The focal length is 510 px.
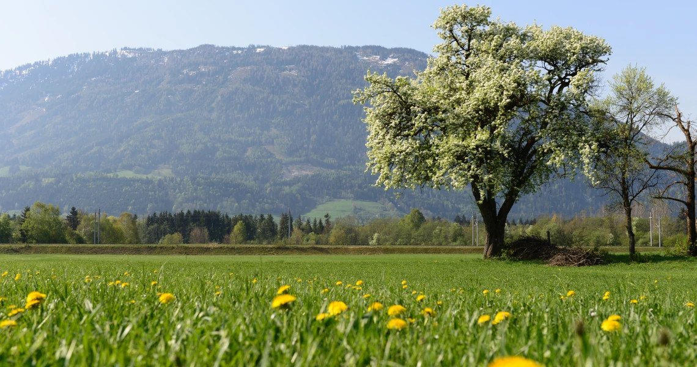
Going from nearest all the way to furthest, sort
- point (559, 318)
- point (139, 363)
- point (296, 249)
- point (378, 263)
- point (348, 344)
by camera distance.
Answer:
point (139, 363)
point (348, 344)
point (559, 318)
point (378, 263)
point (296, 249)

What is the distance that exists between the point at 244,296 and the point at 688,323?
3111 millimetres

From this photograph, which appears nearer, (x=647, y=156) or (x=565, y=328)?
(x=565, y=328)

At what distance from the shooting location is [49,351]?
201 cm

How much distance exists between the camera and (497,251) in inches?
1308

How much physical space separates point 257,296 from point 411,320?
158 centimetres

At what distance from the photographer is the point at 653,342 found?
7.41ft

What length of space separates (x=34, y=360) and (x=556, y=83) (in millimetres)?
32294

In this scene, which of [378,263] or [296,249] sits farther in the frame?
[296,249]

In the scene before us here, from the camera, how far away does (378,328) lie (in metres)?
2.65

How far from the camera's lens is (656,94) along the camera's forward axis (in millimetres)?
34781

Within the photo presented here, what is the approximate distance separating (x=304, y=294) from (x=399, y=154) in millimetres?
25712

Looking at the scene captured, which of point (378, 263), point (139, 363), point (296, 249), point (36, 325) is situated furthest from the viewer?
point (296, 249)

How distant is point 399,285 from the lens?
19.5 ft

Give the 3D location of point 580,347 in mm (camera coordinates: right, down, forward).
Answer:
(703, 497, 1537)

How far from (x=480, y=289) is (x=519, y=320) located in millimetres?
4540

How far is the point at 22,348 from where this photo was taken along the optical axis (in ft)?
6.73

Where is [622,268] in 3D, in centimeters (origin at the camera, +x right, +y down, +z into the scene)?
(1505, 466, 2792)

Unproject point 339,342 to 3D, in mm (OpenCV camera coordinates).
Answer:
(-41, 695, 2215)

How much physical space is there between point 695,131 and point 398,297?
39.5m

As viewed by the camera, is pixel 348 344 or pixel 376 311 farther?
pixel 376 311

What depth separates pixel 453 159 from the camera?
27.9m

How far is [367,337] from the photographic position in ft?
7.62
